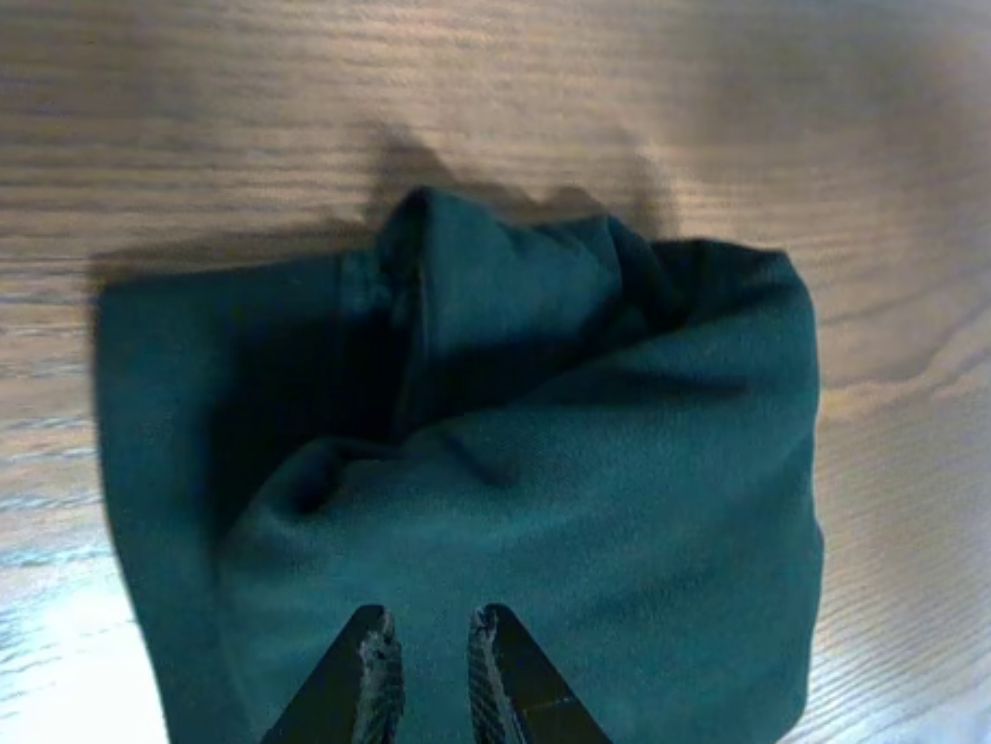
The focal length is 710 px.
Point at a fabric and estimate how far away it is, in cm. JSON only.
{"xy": [460, 419], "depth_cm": 16.9}
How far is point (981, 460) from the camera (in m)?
0.388
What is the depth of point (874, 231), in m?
0.340
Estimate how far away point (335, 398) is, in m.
0.198
